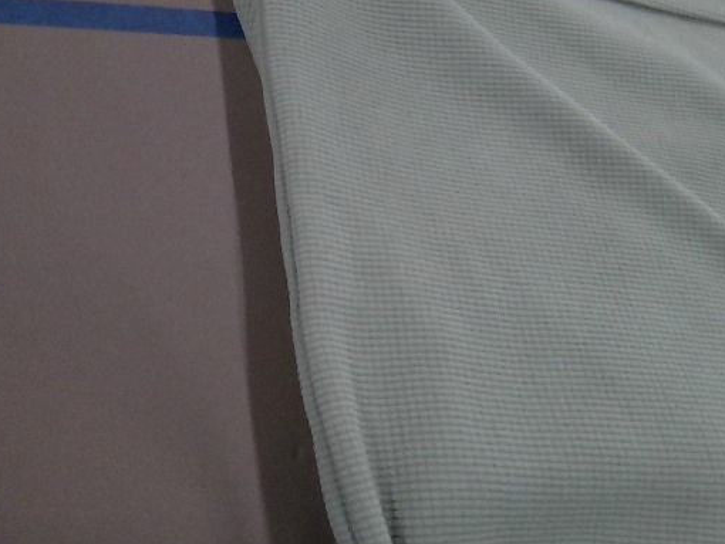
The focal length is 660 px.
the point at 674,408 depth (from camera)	20.2 cm
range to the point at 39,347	16.2 cm
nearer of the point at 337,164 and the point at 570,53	the point at 337,164
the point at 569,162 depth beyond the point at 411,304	4.3 cm
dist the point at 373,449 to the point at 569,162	12.4 cm
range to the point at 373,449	16.6 cm
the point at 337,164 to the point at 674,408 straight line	12.6 cm
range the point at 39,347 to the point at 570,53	19.9 cm
